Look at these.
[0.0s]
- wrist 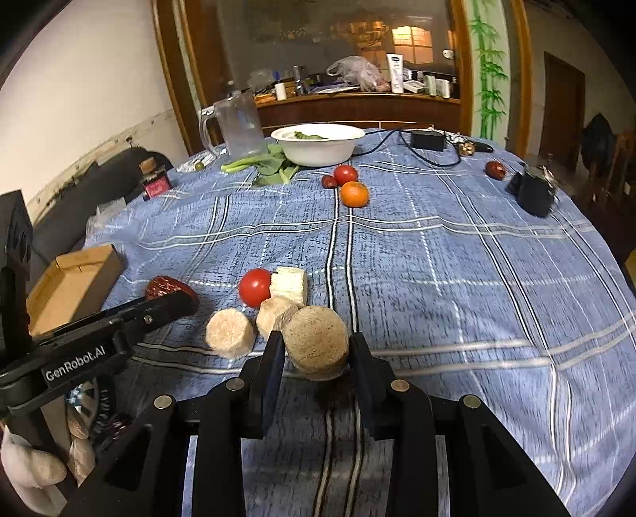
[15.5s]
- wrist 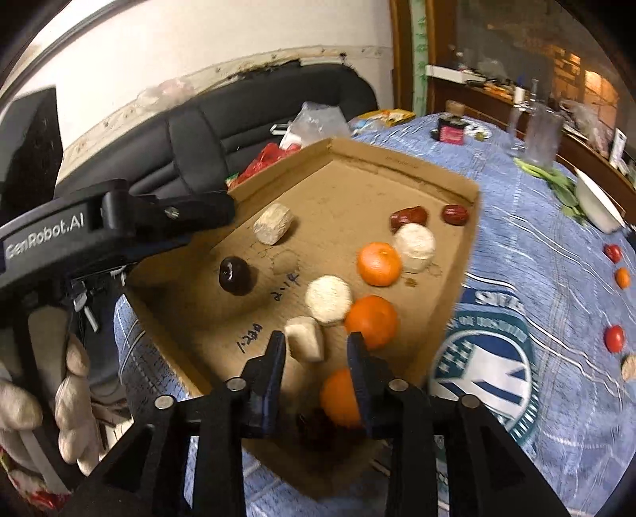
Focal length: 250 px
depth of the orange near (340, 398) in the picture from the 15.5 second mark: 11.5 centimeters
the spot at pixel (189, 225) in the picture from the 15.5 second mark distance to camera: 9.7 centimeters
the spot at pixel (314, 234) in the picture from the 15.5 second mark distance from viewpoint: 22.1 centimeters
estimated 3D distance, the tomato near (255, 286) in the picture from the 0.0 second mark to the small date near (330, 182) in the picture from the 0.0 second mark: 19.4 centimeters
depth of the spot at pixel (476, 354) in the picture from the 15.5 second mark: 14.2 centimeters
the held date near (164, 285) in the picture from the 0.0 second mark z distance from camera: 15.6 centimeters
